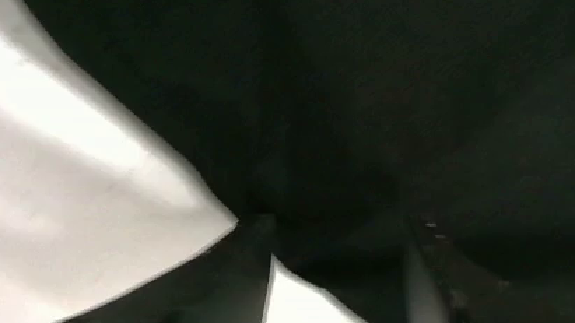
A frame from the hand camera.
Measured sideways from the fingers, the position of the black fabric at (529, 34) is 6 centimeters right.
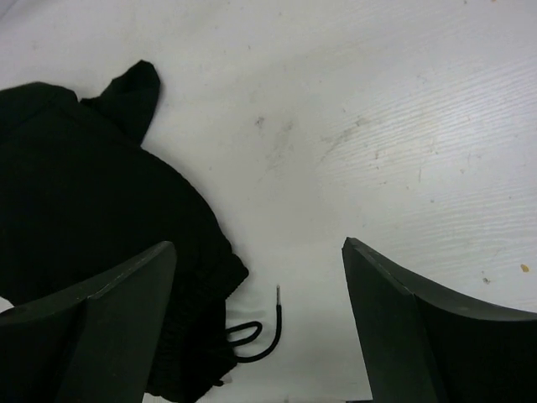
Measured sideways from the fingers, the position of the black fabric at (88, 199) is 20 centimeters left.
